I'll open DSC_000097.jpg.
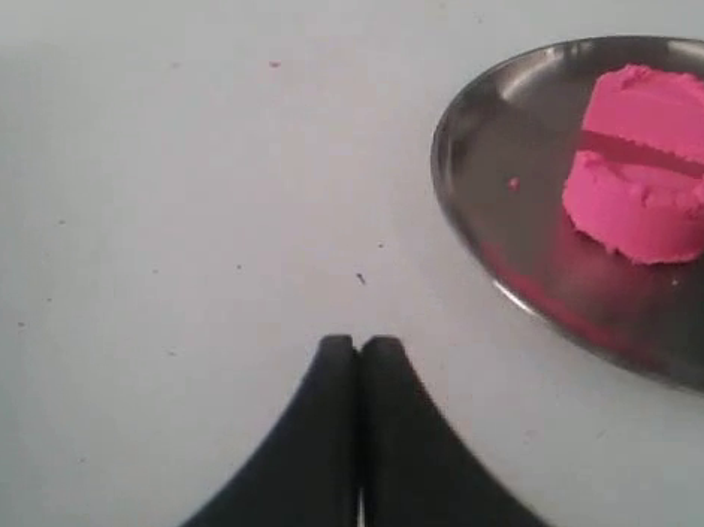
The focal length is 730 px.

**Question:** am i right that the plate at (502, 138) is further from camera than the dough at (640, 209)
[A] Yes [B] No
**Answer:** [A]

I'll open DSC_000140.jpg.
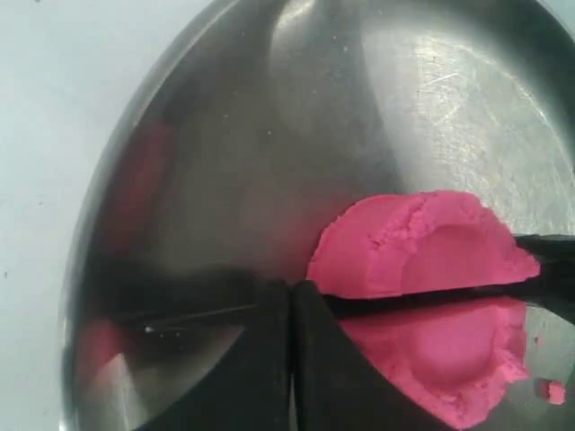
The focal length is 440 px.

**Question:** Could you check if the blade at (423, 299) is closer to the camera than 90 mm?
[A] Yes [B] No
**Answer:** [B]

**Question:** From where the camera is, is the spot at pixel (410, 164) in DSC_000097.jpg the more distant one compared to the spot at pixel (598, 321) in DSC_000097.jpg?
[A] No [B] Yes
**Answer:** [B]

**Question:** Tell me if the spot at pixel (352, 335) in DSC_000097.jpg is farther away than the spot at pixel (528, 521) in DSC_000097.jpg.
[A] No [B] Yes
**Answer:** [B]

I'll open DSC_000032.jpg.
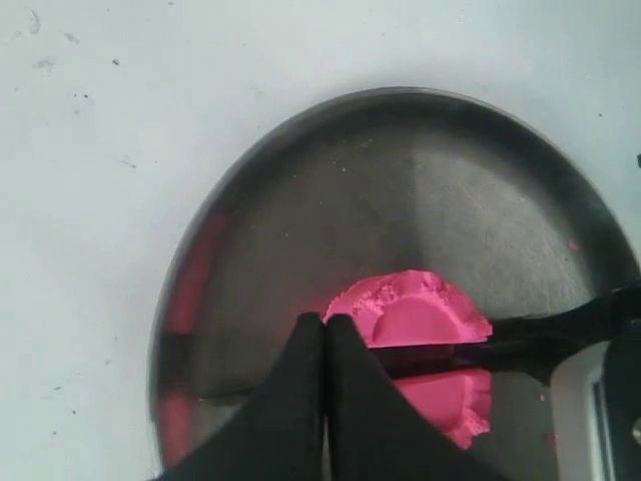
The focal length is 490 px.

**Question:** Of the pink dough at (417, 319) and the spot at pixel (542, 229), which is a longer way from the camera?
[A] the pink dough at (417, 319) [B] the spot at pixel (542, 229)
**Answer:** [B]

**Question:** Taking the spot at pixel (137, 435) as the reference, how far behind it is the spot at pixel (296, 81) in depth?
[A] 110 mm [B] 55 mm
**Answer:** [B]

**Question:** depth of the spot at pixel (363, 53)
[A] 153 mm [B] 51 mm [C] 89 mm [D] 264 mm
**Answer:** [D]

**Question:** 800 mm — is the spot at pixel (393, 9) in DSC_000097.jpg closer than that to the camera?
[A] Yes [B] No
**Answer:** [A]

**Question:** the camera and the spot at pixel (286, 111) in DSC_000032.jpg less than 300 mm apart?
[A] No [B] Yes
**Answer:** [B]

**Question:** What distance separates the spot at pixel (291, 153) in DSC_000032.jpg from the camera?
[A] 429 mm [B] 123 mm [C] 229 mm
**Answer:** [C]

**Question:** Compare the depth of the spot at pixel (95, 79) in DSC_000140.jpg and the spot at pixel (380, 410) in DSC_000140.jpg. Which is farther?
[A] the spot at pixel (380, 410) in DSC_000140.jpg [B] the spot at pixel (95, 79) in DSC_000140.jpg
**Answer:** [B]

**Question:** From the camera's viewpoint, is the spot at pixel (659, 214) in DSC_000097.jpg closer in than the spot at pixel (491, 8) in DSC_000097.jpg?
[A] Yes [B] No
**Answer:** [A]

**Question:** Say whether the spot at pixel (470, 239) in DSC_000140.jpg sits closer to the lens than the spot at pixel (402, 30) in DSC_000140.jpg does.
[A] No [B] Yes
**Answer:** [B]

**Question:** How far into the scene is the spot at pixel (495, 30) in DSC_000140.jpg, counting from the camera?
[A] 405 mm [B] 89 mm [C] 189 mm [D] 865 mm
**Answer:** [C]

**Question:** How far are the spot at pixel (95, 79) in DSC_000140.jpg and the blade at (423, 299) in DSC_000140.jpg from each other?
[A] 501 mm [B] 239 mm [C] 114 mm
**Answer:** [C]

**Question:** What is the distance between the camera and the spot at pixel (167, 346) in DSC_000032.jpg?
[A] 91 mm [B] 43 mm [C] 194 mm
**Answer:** [C]

